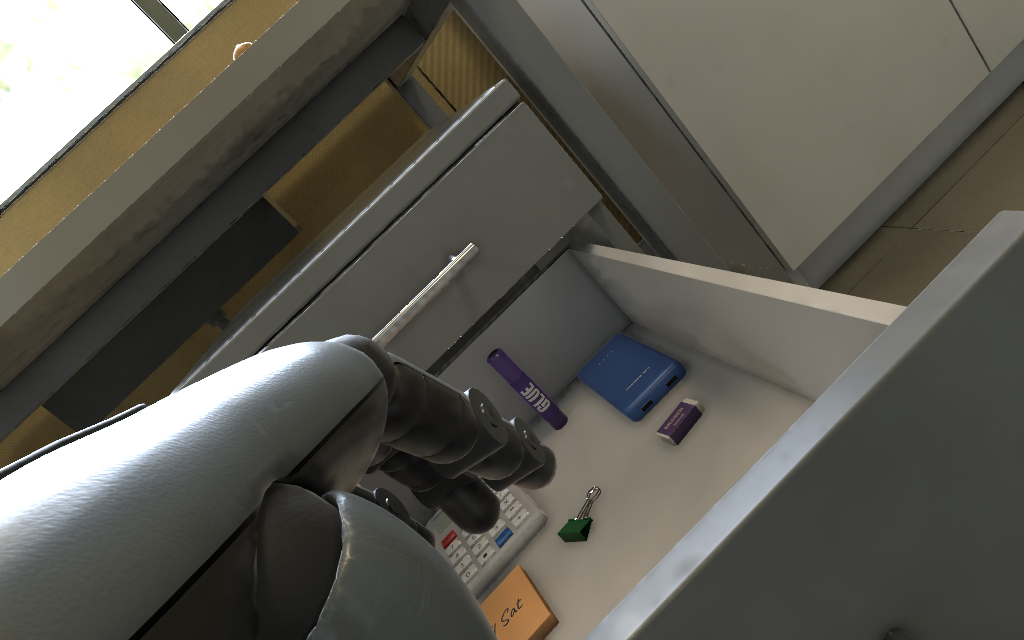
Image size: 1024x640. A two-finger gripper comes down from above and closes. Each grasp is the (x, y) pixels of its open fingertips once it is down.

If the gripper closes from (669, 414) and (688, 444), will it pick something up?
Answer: Yes

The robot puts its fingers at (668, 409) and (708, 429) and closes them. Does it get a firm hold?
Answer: Yes

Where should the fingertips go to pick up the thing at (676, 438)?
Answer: [[669, 408], [700, 441]]

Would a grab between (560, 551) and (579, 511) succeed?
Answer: Yes

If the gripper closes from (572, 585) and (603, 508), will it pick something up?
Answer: No

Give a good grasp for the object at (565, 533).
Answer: [[559, 514], [596, 553]]

